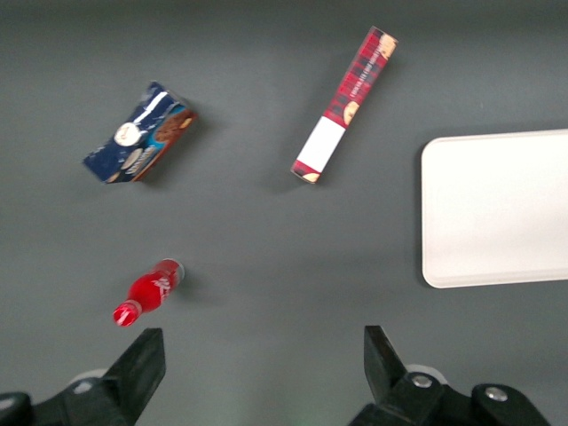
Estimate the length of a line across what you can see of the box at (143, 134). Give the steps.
True span ≈ 15.3 cm
Edge pixels: (103, 181), (177, 97)
Span in pixels = √((177 - 103)² + (181 - 97)²) = 112 px
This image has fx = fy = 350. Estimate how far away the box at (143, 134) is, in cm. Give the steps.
Distance = focal length × true span / span in pixels = 350 × 15.3 / 112 = 47.8 cm
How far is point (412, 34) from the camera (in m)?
0.57
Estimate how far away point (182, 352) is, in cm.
63.9
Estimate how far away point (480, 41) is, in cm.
57.3
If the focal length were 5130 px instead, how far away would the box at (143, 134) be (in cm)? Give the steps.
Distance = focal length × true span / span in pixels = 5130 × 15.3 / 112 = 700.8 cm
